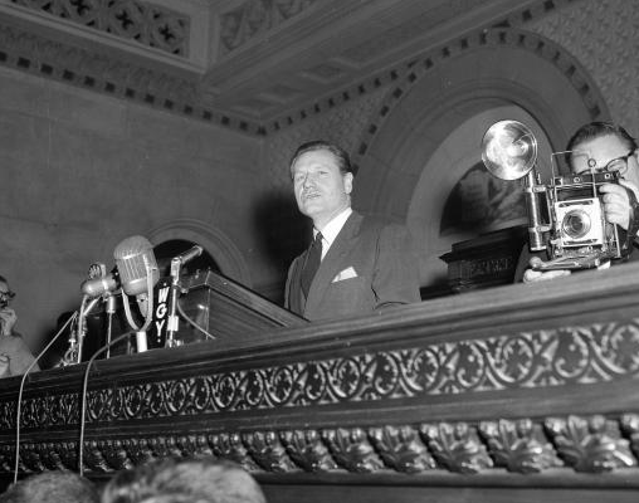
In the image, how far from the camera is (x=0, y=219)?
9595 millimetres

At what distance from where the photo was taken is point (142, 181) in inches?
419

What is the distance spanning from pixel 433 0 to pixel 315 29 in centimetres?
134

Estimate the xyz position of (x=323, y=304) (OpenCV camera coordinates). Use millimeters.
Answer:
(14, 170, 3149)

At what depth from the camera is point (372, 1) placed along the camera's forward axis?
29.4 feet

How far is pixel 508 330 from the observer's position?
5.74ft

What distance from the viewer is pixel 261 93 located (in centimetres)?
1070

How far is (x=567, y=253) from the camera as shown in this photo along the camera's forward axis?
239 centimetres

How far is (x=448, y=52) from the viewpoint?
9.25 m

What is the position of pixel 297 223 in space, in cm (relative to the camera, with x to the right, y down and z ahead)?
(-24, -31, 1088)

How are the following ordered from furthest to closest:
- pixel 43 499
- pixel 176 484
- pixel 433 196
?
pixel 433 196 → pixel 43 499 → pixel 176 484

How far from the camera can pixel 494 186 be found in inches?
363

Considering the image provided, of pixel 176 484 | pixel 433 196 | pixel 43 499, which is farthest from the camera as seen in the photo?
pixel 433 196

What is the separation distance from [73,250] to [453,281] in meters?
4.58

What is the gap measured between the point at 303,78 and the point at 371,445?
860 cm

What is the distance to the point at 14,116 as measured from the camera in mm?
9890

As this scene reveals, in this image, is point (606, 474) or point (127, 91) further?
point (127, 91)

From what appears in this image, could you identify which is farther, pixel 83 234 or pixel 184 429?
pixel 83 234

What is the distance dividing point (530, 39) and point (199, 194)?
4.16 m

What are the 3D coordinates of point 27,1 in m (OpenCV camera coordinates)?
(-2.86, -2.45, 9.73)

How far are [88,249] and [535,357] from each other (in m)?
8.84

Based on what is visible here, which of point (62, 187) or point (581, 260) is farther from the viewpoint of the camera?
point (62, 187)

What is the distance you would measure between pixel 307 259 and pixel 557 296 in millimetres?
2022
